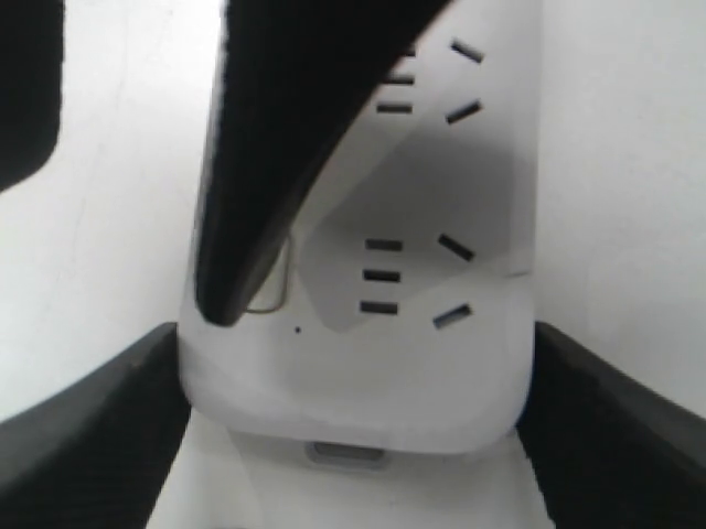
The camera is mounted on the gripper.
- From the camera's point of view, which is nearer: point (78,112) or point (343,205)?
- point (343,205)
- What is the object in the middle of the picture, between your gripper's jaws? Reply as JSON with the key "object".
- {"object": "white power strip"}
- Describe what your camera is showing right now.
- A white power strip with dark socket slots lies on a pale surface, with black gripper parts at the lower corners and a blurry dark shape crossing the upper left.
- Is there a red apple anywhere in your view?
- No, there isn't.
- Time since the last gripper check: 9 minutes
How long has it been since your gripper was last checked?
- 9 minutes
